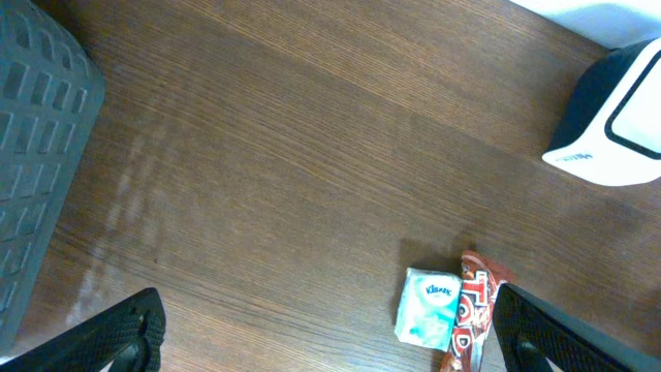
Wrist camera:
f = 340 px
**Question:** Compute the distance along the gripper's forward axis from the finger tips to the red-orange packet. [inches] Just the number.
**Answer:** 7.6

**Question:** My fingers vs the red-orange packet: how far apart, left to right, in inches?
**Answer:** 6.1 to the right

